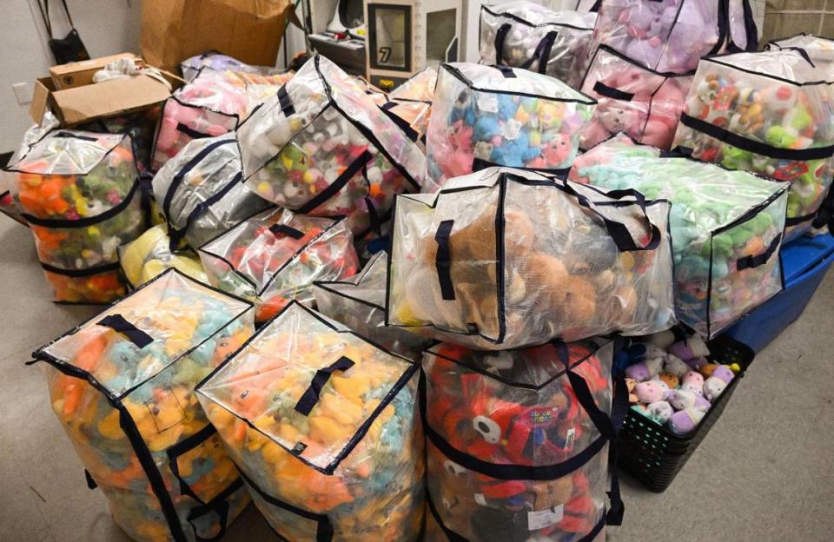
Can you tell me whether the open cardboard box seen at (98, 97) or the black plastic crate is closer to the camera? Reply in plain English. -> The black plastic crate is closer.
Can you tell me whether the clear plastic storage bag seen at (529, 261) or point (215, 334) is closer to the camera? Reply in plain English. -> The clear plastic storage bag seen at (529, 261) is closer.
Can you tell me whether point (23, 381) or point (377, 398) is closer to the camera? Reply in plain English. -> Point (377, 398) is closer.
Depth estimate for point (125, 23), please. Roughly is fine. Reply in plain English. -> Around 3.4 meters.
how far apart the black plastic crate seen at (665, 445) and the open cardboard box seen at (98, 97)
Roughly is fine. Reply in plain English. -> Straight line: 2.1 meters.
